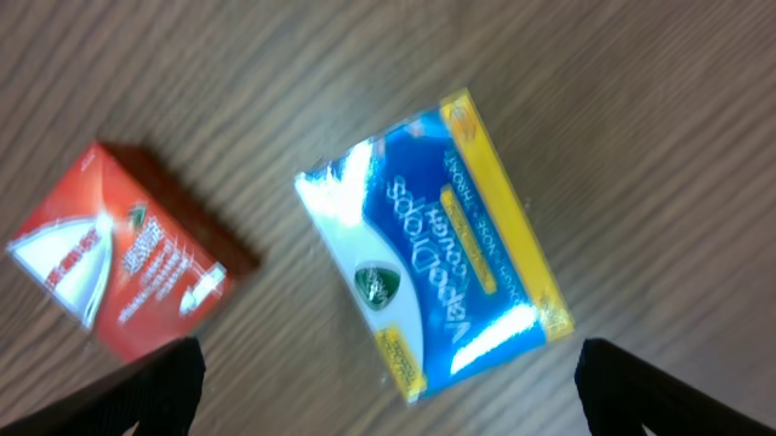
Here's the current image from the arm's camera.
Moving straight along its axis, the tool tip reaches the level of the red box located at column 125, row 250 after 7.9 cm.
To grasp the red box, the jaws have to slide left.
